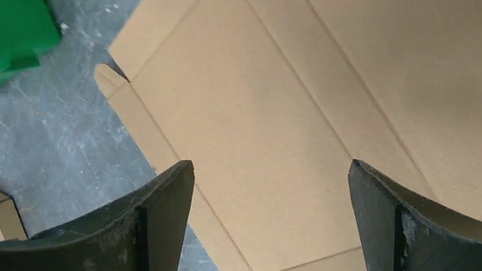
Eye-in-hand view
1. The green plastic crate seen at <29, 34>: nearer than 140 mm to the end effector's fingertips?
(1) No
(2) Yes
1
2. Check whether the brown cardboard box seen at <386, 42> sits less than 60 mm away from the jaw tips.
(1) No
(2) Yes
1
